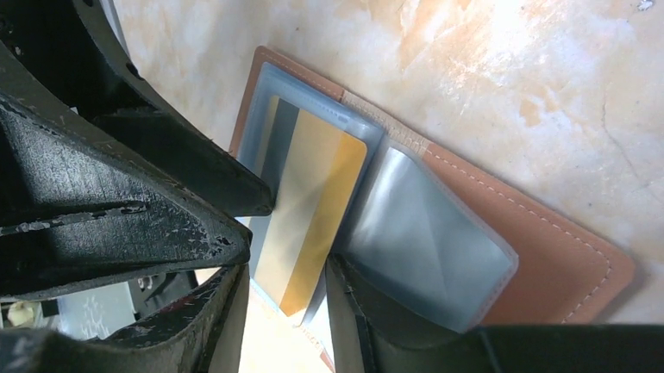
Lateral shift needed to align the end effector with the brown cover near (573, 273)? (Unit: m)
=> right by 0.074 meters
